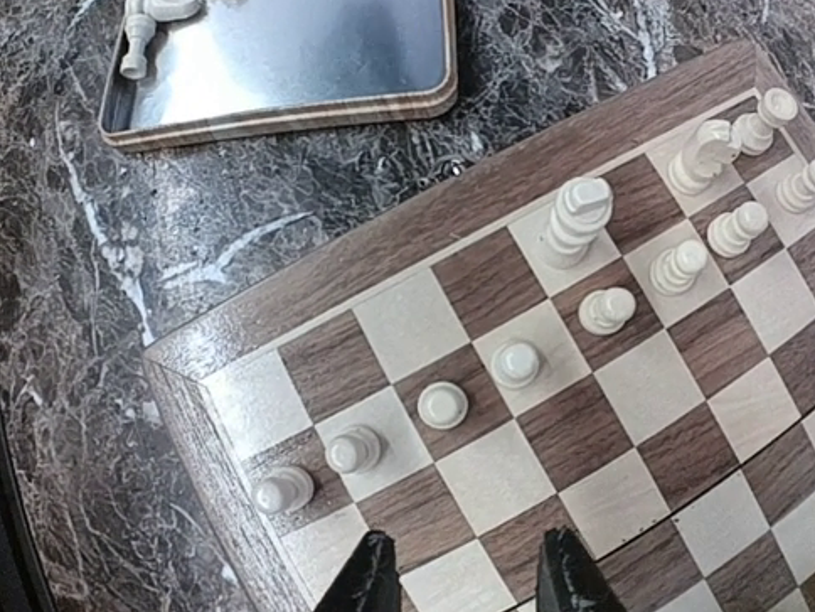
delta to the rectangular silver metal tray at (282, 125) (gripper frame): Left by 3.1 in, up by 1.6 in and forward by 6.7 in
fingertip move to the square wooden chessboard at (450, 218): Left by 0.3 in, up by 0.5 in and forward by 5.1 in
